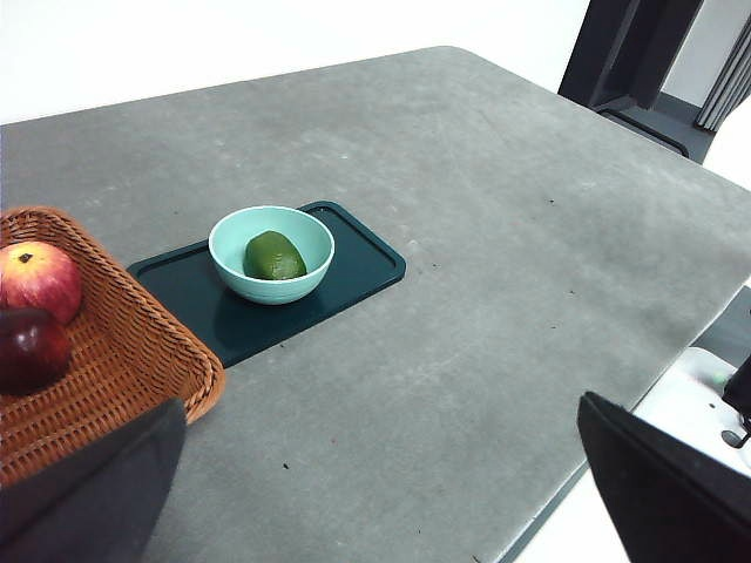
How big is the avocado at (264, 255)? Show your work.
Physical span ≈ 5.7 cm
Endpoints: (244, 255), (300, 255)
Span in the image = 300 − 244 = 56 px
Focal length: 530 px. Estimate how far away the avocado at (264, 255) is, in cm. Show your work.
Depth = focal length × physical span ÷ span in the image = 530 × 5.7 ÷ 56 = 53.9 cm
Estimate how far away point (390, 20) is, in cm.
108.0
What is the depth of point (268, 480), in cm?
41.3
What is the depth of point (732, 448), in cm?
49.9
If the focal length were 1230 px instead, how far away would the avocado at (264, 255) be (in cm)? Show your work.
Depth = focal length × physical span ÷ span in the image = 1230 × 5.7 ÷ 56 = 125.2 cm
